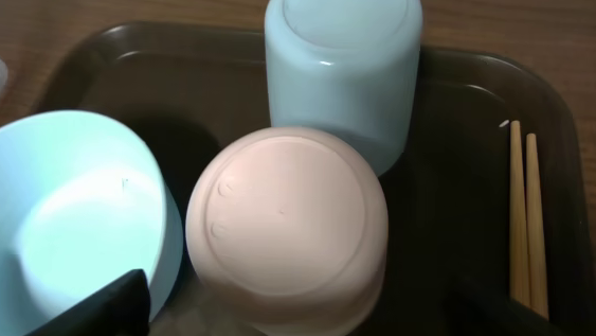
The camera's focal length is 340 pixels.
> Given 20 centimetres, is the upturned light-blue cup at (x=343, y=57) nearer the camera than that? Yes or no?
Yes
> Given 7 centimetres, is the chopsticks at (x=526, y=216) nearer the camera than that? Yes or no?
No
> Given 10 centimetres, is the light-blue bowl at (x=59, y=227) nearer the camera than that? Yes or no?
No
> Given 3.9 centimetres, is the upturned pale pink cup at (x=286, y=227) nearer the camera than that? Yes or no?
No
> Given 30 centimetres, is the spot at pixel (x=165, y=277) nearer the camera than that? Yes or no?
Yes
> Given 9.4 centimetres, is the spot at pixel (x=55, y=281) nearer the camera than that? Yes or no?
No
